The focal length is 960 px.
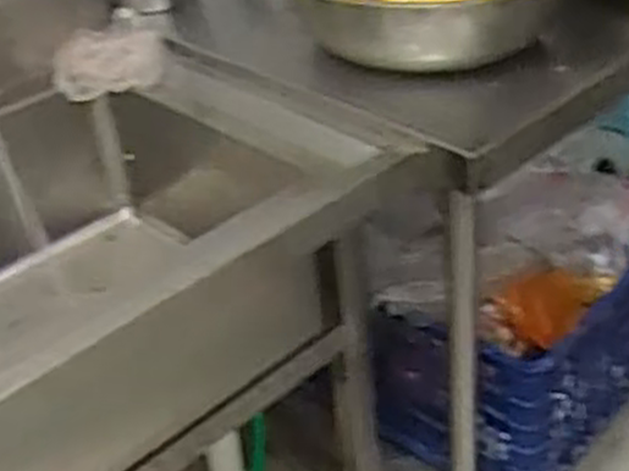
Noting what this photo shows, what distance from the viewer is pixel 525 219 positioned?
1310 mm

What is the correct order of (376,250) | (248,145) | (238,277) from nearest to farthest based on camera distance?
(248,145) < (238,277) < (376,250)

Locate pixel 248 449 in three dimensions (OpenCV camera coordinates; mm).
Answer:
(-101, 331, 1493)

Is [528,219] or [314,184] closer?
[314,184]

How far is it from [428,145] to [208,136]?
0.33 m

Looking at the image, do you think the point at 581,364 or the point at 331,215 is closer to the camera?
the point at 331,215

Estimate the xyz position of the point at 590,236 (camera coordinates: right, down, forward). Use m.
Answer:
(0.370, 0.001, 1.263)

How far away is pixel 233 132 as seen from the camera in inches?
45.12

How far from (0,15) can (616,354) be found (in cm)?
94.9

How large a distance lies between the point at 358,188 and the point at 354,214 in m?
0.04

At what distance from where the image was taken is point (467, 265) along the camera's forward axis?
1.07m

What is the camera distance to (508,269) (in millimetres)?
1290

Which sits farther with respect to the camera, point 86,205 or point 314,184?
point 86,205

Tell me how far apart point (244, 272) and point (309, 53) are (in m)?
0.30

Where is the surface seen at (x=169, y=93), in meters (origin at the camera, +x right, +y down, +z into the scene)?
(-0.178, -0.175, 1.187)

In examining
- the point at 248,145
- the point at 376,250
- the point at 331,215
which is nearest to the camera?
the point at 331,215

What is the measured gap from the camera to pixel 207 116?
1.16 metres

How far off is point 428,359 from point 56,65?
24.75 inches

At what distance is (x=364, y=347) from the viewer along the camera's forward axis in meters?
1.36

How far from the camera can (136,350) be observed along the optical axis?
1.34 m

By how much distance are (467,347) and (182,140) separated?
44.4 centimetres

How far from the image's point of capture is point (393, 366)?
1.36 metres

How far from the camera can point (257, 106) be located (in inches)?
44.61
